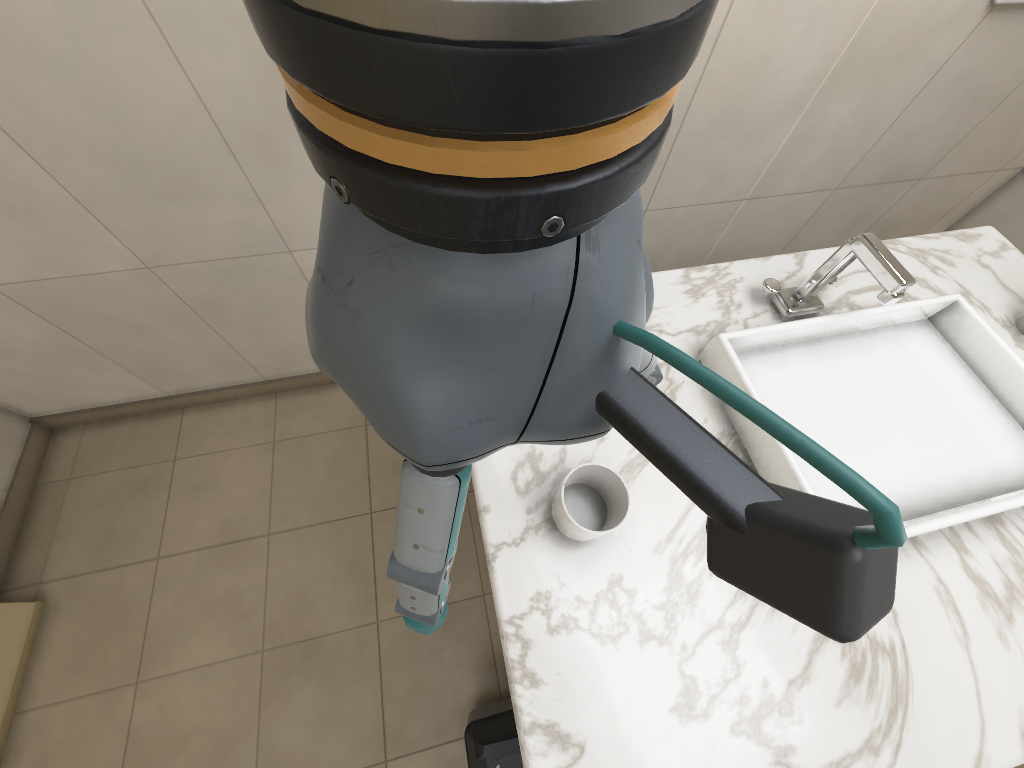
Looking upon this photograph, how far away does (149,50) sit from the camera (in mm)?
570

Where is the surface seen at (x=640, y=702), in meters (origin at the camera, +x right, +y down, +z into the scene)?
(0.124, 0.308, 0.379)

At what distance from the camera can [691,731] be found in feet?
1.22

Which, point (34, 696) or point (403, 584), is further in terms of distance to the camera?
point (34, 696)

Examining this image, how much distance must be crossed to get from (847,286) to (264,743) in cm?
159.7

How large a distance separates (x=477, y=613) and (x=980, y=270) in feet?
4.35

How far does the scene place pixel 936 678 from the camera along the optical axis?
15.80 inches

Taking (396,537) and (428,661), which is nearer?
(396,537)

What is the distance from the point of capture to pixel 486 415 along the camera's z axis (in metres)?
0.08

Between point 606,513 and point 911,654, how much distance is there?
1.114 ft

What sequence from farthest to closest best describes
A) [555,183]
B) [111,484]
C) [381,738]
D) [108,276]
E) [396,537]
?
[111,484] → [381,738] → [108,276] → [396,537] → [555,183]

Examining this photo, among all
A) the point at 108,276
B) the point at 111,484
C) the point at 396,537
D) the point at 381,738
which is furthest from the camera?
the point at 111,484

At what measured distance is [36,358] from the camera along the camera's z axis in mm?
1030

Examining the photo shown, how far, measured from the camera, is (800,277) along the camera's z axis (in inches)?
25.88

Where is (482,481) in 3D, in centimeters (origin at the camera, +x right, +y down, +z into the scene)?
(-3.5, 11.7, 47.0)

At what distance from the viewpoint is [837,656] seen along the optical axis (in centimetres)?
40.6

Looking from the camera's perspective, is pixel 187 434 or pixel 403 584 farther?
pixel 187 434

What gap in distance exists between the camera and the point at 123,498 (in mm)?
1205

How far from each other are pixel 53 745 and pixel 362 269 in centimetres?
164.5

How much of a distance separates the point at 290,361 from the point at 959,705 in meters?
1.52

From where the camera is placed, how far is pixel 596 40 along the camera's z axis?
36mm

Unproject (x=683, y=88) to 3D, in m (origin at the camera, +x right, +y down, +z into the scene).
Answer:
(0.345, -0.595, 0.788)

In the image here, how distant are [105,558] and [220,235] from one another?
40.37 inches
